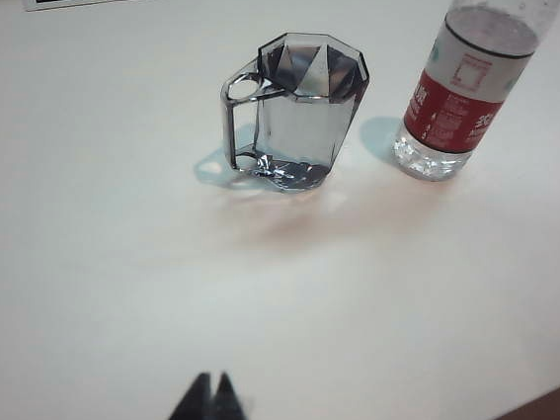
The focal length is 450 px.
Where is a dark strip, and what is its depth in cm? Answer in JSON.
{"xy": [498, 54], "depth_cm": 30.3}
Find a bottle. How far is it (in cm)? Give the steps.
Pixel: (502, 13)
Edge pixels: (432, 46), (512, 86)
Size in the image = sqrt((512 - 432)**2 + (86 - 46)**2) = 89 px
Physical size ~ 6.3 cm
Distance = focal length * physical size / size in the image = 450 * 6.3 / 89 = 31.9 cm
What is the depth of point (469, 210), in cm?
38.3
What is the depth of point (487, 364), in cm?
29.9
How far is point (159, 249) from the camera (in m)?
0.334
